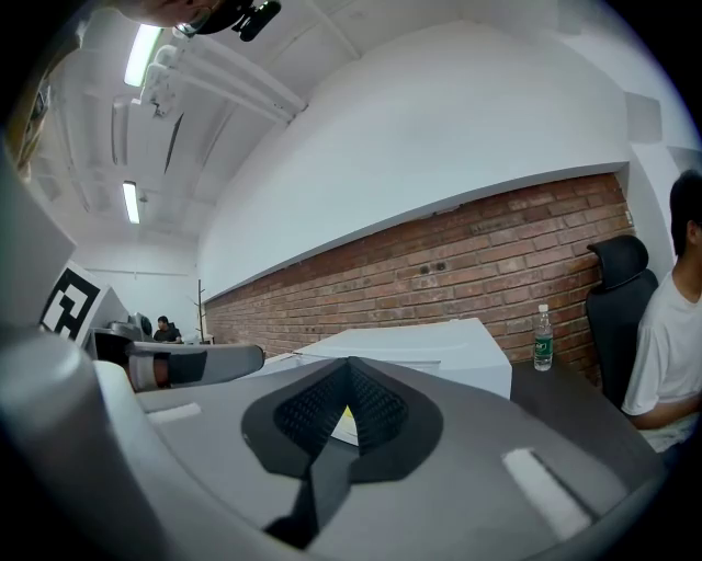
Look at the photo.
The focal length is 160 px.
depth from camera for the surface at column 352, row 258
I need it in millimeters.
893

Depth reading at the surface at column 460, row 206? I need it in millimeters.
603

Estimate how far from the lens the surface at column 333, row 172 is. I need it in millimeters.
815

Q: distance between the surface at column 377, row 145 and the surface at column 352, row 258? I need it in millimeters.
595

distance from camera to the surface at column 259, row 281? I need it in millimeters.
1447

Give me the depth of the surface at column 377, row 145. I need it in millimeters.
677

